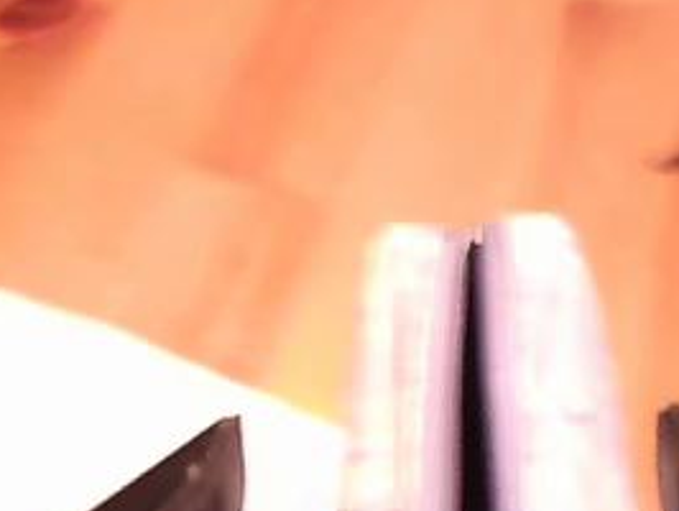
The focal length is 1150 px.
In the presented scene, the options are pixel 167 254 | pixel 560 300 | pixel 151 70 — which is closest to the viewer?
pixel 560 300

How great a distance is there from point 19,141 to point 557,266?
191mm

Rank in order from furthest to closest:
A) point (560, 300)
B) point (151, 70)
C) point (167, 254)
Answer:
1. point (151, 70)
2. point (167, 254)
3. point (560, 300)

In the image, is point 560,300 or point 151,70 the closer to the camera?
point 560,300

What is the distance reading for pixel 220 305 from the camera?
0.314 meters

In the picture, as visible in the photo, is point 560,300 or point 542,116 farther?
point 542,116

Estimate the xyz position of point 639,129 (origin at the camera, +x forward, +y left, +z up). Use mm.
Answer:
(347, -92, 39)

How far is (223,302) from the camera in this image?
0.315 metres

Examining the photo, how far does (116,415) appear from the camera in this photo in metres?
0.297

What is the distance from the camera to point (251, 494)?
0.284m

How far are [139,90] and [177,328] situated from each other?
8.8 cm

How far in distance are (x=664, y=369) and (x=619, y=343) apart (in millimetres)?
13

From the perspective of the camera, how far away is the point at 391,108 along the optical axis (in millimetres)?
354

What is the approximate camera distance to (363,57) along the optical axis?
1.202 feet

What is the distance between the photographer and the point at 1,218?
0.333 meters

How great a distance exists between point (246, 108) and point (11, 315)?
0.307 feet

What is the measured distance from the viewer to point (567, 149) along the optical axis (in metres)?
0.343

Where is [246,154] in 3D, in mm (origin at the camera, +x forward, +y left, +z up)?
(344, 28, 30)

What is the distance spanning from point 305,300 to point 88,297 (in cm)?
5.8

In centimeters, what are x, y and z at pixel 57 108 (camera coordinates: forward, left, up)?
(35.6, 8.6, 4.5)

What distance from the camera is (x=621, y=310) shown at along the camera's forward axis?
31.1 cm

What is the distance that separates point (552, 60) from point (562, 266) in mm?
159
